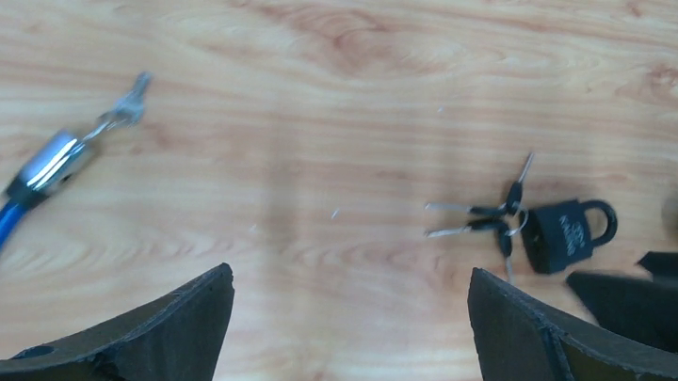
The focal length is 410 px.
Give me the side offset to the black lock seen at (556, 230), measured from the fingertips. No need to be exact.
right by 16 cm
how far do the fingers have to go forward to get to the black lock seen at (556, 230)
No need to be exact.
13 cm
